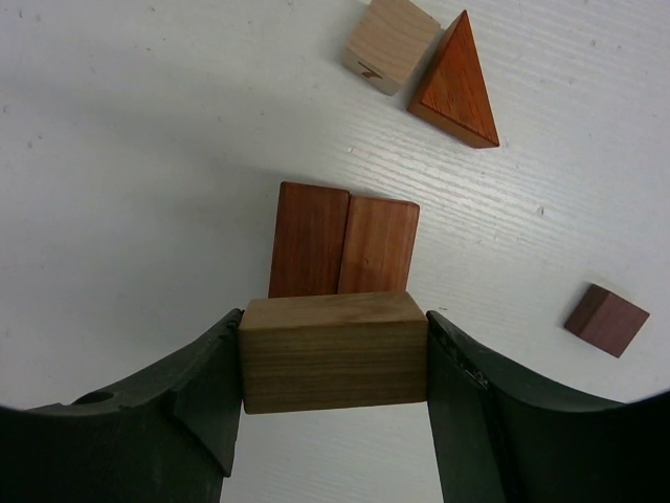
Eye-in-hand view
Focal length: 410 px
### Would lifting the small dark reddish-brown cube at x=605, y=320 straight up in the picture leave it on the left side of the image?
no

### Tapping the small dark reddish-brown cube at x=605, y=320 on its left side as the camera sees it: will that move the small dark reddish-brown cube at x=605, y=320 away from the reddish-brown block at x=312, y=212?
yes

